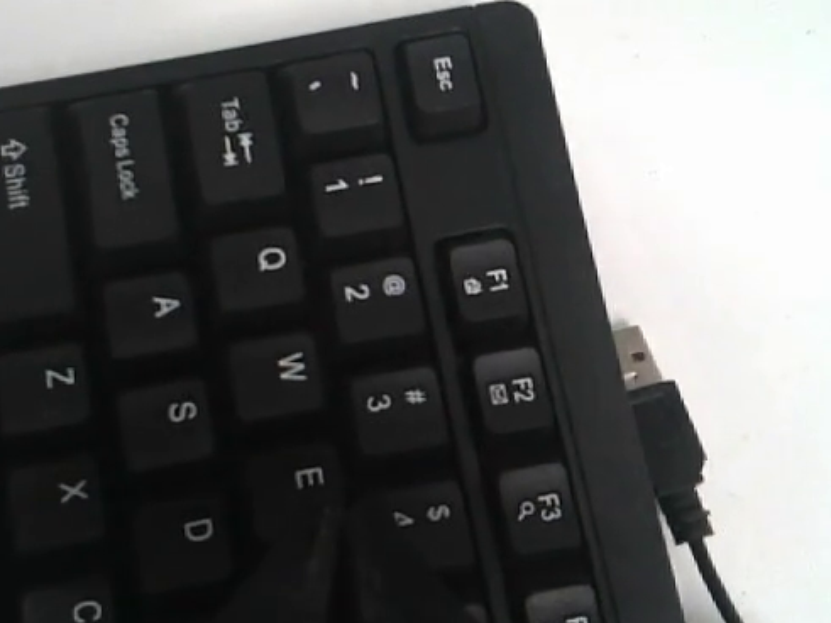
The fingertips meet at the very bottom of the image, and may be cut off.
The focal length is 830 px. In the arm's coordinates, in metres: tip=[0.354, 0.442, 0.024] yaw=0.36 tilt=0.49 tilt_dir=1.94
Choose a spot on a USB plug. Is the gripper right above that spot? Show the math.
USB plug: pixel (647, 371)
Where the gripper would land: (338, 597)
Offset right in the picture ≈ 0.058 m
Offset up in the picture ≈ 0.040 m
Picture right, in the arm's axes = (cos(yaw), sin(yaw)) = (cos(0.36), sin(0.36)) = (0.936, 0.352)
Picture up, in the arm's axes = (-sin(yaw), cos(yaw)) = (-0.352, 0.936)
Move = offset right × picture right + offset up × picture up = 0.058 × (0.936, 0.352) + 0.040 × (-0.352, 0.936) = (0.040, 0.058) m
New position = tip + move = (0.354, 0.442) + (0.040, 0.058) = (0.394, 0.500) m
Length of the move = √(0.040² + 0.058²) = 0.070 m
Lined up (within 0.02 m)? 0.070 ≥ 0.02, so no
